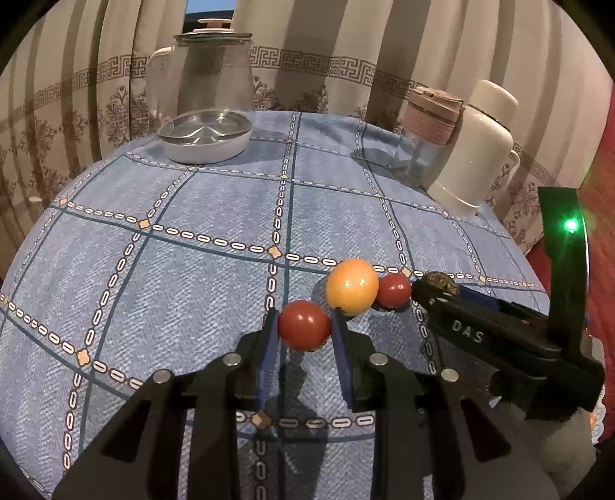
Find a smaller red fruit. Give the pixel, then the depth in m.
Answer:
[393, 289], 0.172 m

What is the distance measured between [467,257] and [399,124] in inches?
13.38

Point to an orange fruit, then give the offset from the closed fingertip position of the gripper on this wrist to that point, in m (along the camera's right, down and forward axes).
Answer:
(352, 285), offset (0.032, -0.013, 0.025)

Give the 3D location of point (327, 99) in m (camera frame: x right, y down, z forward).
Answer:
(0.045, -0.309, 0.401)

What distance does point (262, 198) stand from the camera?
0.807ft

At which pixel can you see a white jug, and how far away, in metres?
[477,146], 0.270 metres

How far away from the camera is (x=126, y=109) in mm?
316

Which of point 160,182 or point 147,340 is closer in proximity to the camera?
point 147,340

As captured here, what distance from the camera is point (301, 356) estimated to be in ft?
0.470

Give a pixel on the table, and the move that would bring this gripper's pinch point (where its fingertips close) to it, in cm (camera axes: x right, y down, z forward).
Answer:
(192, 250), offset (-9.3, -3.7, 5.0)

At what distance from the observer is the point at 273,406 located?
117mm

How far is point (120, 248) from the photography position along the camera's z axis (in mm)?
157

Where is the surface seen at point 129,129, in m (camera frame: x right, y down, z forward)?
(-0.390, -0.275, 0.362)

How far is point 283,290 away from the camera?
0.176 metres

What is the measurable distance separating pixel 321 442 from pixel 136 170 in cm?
34.1

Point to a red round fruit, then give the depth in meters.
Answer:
(304, 325), 0.111 meters

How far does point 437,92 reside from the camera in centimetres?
26.5

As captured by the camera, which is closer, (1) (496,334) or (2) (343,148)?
(1) (496,334)

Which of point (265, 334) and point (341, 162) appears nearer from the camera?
point (265, 334)

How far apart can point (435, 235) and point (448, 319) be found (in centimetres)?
17.6

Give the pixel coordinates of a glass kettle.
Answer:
(208, 96)

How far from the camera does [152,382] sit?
6.0cm

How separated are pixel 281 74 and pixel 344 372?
53.2cm
